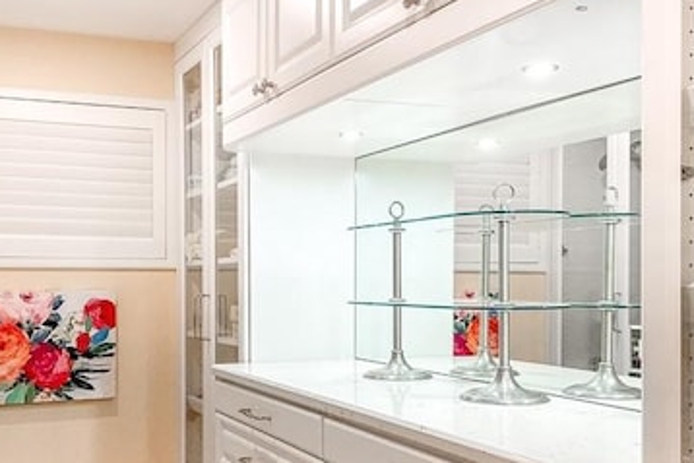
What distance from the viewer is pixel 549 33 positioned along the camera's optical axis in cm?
154

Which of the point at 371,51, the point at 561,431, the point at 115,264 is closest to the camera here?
the point at 561,431

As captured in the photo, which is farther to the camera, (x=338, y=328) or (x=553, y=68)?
(x=338, y=328)

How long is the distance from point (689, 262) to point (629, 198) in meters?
0.79

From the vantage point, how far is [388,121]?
2305 mm

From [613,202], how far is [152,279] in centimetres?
205

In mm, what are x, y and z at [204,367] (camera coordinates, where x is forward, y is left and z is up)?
(3101, 531, -505)

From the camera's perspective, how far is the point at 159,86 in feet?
11.5

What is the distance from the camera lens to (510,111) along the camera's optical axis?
7.11 ft

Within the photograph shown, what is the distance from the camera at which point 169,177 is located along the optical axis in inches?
138

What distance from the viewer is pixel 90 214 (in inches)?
132

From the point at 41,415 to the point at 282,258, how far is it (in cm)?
126

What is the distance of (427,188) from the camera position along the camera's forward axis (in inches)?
106

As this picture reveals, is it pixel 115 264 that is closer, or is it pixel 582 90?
pixel 582 90

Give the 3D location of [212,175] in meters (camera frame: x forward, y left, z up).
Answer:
(3.09, 0.49, 0.20)

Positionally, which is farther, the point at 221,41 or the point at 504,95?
the point at 221,41

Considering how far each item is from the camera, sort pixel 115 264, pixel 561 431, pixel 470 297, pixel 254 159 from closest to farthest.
pixel 561 431 → pixel 470 297 → pixel 254 159 → pixel 115 264

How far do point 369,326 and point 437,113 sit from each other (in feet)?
2.81

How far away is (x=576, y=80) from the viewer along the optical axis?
1.87 meters

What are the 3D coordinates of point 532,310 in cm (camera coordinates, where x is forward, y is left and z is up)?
(212, -45, -20)

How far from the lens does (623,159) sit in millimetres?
1955

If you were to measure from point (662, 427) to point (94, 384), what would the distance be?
102 inches

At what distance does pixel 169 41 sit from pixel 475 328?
1.89 m
